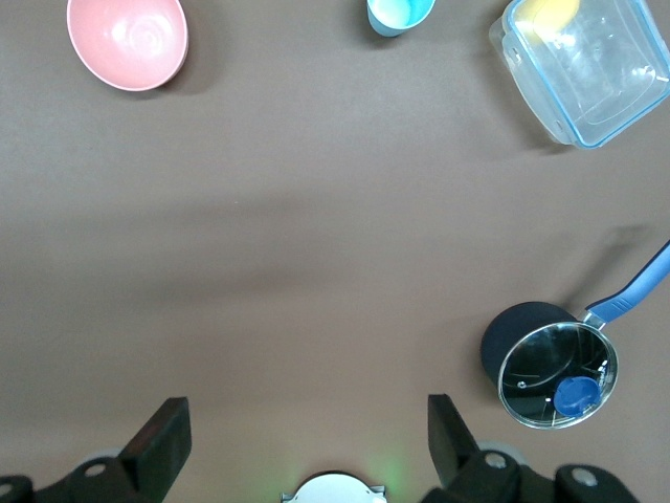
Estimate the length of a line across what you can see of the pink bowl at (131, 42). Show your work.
Actual size ~ 12.9 cm
Edge pixels: (73, 45), (186, 45)
Size in the image = 186 - 73 = 113 px
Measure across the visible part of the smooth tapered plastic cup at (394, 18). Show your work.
Actual size ~ 6.6 cm
Edge pixels: (369, 18), (424, 18)
Size in the image = 424 - 369 = 55 px
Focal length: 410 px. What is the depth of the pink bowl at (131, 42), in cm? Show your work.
Distance from the camera = focal length * actual size / size in the image = 410 * 12.9 / 113 = 46.8 cm
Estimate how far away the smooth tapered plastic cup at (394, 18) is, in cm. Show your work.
Distance from the camera = focal length * actual size / size in the image = 410 * 6.6 / 55 = 49.2 cm
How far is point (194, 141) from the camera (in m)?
0.551
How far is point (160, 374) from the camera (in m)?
0.647
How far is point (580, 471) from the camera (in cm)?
9.5
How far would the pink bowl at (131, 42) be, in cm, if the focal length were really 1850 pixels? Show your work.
Distance from the camera = focal length * actual size / size in the image = 1850 * 12.9 / 113 = 211.2 cm
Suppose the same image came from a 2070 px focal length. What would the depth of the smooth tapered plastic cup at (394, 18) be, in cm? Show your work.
Distance from the camera = focal length * actual size / size in the image = 2070 * 6.6 / 55 = 248.4 cm
